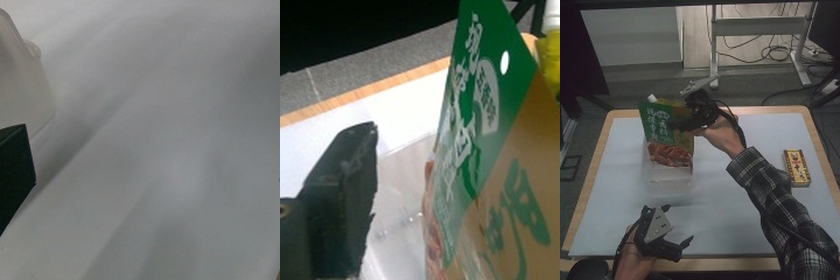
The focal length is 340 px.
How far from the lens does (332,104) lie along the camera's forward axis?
443 mm

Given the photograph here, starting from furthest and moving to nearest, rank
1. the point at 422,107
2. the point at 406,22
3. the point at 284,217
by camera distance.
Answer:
the point at 406,22
the point at 422,107
the point at 284,217

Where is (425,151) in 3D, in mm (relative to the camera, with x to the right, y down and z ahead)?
(5, 9, 276)

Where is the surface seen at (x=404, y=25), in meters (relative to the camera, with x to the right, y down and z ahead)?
(-0.059, -0.454, 1.349)

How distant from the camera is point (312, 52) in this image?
49.77 inches

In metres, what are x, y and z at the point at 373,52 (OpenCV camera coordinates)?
(-0.206, -0.390, 1.522)

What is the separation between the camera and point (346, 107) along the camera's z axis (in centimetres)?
42.7

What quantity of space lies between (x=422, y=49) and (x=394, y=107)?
1.146 meters

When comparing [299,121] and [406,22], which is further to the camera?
[406,22]

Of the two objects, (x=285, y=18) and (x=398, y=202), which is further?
(x=285, y=18)

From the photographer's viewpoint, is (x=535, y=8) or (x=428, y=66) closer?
(x=428, y=66)

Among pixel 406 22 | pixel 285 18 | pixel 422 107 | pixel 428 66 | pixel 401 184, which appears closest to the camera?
pixel 401 184

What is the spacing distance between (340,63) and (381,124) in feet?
3.853

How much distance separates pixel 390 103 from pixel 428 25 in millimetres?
1059

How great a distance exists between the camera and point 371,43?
1.340 metres

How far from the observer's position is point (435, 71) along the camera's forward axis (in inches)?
18.33

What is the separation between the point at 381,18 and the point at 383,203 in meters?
1.114

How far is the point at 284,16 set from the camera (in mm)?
1106

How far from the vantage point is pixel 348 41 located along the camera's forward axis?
1294 mm

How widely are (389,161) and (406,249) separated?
0.295 feet

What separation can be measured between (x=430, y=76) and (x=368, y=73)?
40.88 inches

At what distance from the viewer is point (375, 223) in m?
0.304

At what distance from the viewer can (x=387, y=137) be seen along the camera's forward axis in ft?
1.286
